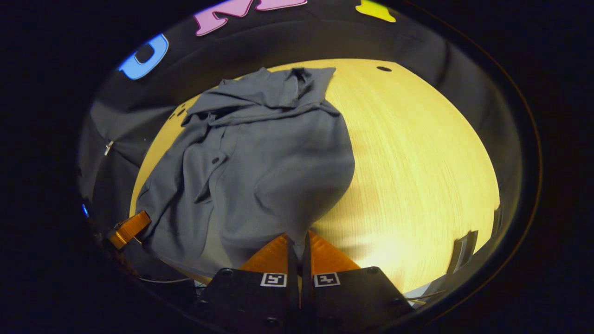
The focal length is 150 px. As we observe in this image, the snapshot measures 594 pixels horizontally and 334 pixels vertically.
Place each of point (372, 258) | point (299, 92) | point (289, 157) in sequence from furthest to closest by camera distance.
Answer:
point (299, 92), point (289, 157), point (372, 258)

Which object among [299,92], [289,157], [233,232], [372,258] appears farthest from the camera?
[299,92]

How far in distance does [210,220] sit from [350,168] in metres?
0.22

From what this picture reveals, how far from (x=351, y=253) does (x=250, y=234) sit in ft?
0.39

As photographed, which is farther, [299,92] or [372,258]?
[299,92]

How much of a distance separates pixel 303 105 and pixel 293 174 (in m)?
0.15

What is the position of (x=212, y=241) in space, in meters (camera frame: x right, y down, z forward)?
(-0.122, 0.115, 0.164)

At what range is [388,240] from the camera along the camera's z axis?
133mm

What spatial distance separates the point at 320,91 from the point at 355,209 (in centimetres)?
25.5

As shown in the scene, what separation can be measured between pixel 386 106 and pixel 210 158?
353mm

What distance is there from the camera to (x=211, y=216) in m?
0.19

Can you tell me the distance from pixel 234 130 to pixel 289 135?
13.3cm

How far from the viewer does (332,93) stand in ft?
0.93

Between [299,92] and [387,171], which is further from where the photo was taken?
[299,92]

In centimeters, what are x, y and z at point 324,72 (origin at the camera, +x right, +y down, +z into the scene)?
(6.8, -29.1, 30.1)

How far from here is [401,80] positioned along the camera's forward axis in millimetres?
280

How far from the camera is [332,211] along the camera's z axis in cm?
16.8

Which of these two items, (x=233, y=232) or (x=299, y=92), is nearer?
(x=233, y=232)

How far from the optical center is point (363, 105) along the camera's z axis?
0.818 feet

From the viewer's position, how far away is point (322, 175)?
0.19m

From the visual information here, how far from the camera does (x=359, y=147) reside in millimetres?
205

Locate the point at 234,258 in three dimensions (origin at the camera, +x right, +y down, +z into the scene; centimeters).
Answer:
(-8.0, 12.6, 14.4)

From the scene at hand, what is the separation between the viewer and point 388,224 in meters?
0.14
